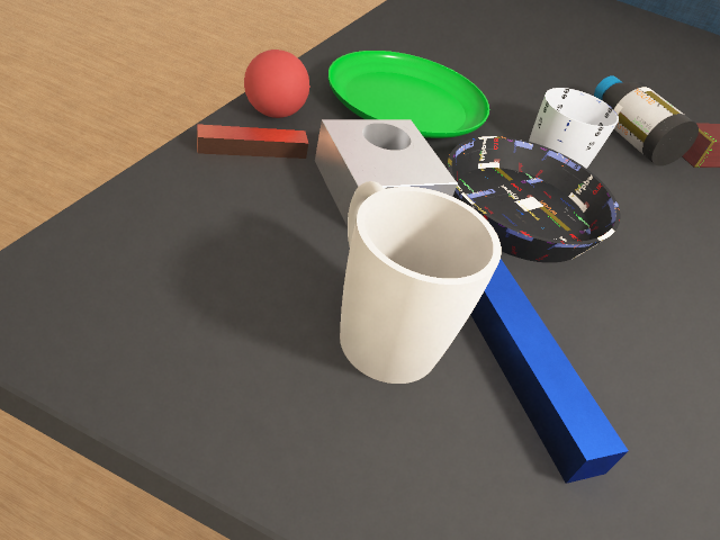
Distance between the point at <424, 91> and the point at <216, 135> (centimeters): 25.1 cm
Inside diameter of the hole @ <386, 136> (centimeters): 4.0 cm
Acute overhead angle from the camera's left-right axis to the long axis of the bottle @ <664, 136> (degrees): 69 degrees
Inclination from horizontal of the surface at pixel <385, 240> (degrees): 86 degrees
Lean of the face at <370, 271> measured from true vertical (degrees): 1 degree
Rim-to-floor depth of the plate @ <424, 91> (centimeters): 1.5 cm
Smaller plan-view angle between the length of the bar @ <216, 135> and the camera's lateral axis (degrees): 13 degrees
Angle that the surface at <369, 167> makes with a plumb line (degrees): 90 degrees
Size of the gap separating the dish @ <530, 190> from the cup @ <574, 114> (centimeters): 1.9 cm
